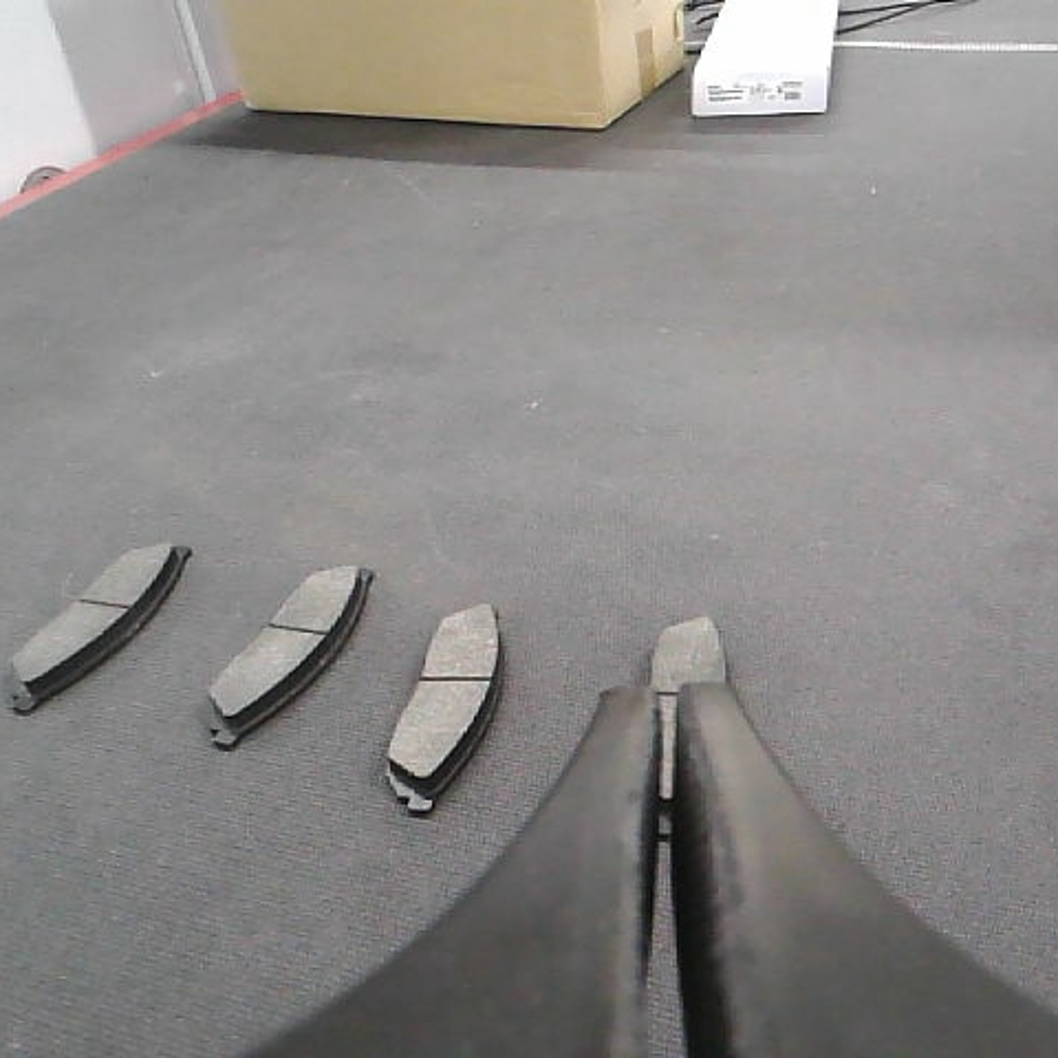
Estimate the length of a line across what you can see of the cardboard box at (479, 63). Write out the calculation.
Real span ~ 50.4 cm
Edges: (236, 63), (682, 63)
Apparent span = 682 - 236 = 446 px
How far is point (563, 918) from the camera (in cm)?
7.9
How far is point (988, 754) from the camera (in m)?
0.435
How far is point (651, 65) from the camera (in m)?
1.221
